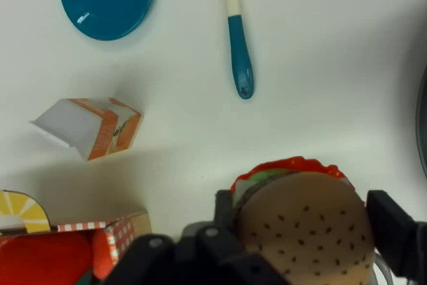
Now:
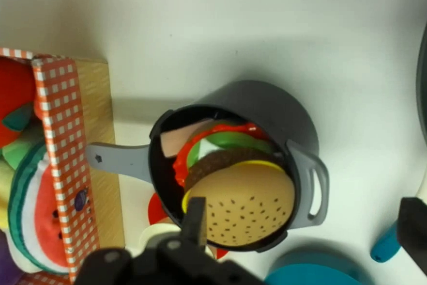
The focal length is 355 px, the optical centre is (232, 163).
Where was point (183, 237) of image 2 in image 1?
on the gripper
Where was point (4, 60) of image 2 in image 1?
[68, 233]
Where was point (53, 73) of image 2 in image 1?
[120, 235]
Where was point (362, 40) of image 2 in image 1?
[364, 146]
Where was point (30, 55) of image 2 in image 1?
[103, 225]
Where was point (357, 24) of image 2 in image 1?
[356, 136]
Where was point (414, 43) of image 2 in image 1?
[405, 140]
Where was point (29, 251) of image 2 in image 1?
out of view
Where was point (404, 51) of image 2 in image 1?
[399, 147]
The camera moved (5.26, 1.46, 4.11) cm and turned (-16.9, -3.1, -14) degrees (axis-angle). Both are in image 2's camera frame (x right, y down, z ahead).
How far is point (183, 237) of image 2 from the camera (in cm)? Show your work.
Match in image 1: it moves with the camera, so can't triangulate
Estimated depth: about 12.1 cm
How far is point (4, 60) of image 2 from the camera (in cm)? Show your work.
Match in image 1: (68, 233)
Lens distortion: small
With the camera's turn undone = (68, 233) rotated by (16.9, 3.1, 14) degrees = (91, 89)
Parallax in x = 91 - 4 = 87 px
Pixels from centre = 91 - 232 = -141 px
Depth = (focal length * move right - pixels from centre * move ahead) / parallax = (355 * 5.26 - (-141) * 4.11) / 87 = (1867.3 - (-579.51)) / 87 = 2446.81 / 87 = 28.1 cm
